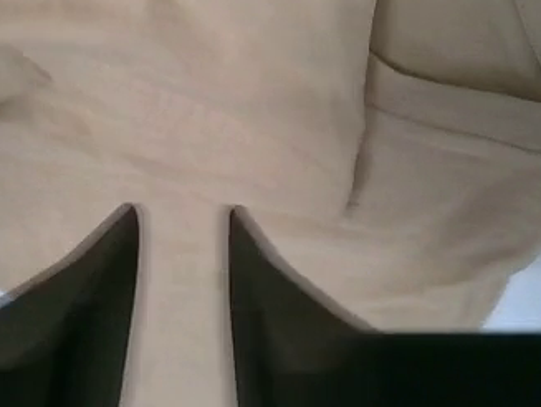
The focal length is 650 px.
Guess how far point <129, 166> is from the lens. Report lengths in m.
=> 0.28m
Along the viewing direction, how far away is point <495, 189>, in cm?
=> 22cm
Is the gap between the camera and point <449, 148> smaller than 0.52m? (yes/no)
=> yes
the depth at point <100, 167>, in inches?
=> 11in
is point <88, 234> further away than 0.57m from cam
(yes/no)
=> no
